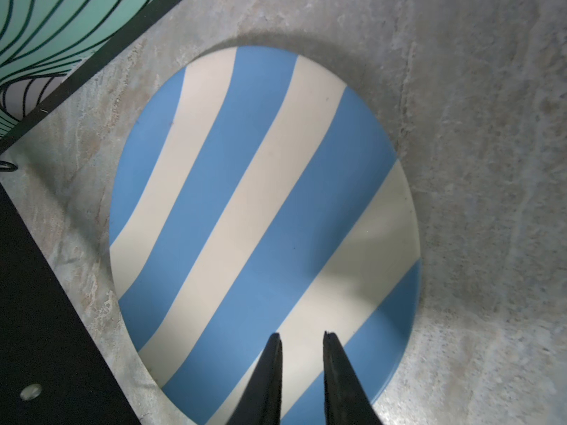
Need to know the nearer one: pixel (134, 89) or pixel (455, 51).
Pixel (455, 51) sits closer.

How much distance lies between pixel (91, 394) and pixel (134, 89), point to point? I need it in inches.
My estimate is 7.5 in.

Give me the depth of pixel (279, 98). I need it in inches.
Maybe 4.8 in.

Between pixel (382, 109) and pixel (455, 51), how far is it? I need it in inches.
Estimated: 1.3 in.

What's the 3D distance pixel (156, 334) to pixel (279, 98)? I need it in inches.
It's about 6.4 in.

